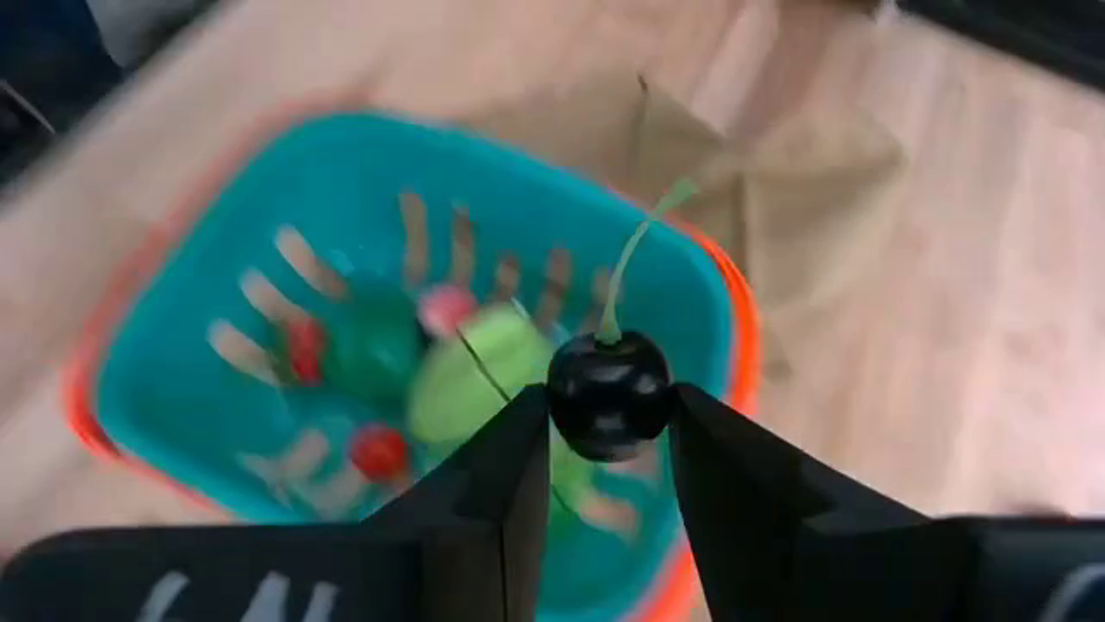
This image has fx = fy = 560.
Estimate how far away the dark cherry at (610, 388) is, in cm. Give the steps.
Real size ≈ 2.3 cm
Opposite edges: (602, 339), (622, 460)
Size in pixels = sqrt((622 - 602)^2 + (460 - 339)^2) = 123 px
Depth = focal length * real size / size in pixels = 560 * 2.3 / 123 = 10.5 cm
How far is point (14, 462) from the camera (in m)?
0.26
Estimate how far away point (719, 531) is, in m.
0.08
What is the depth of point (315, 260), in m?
0.29
